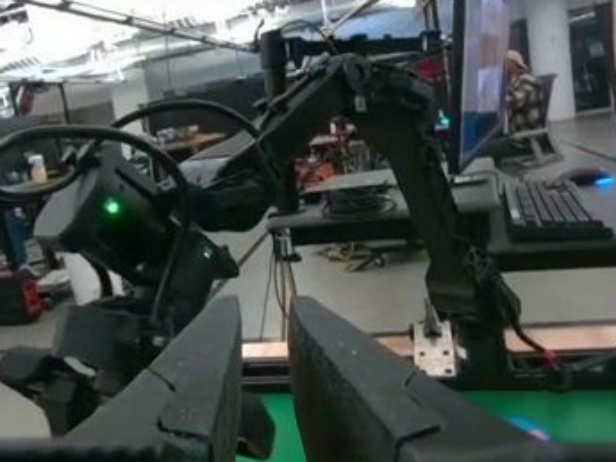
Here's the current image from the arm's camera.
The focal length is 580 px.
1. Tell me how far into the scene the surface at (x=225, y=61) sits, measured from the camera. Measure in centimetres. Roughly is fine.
522 cm
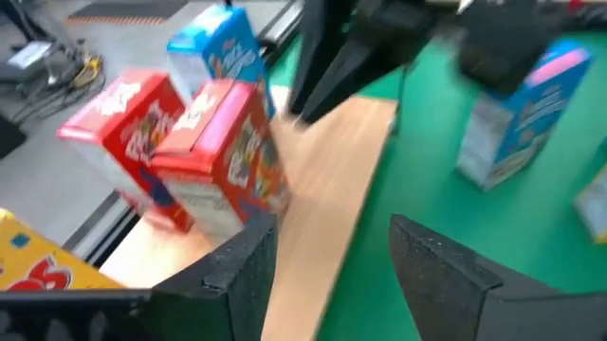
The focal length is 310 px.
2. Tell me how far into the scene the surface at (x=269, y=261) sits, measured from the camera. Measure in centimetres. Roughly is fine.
9 cm
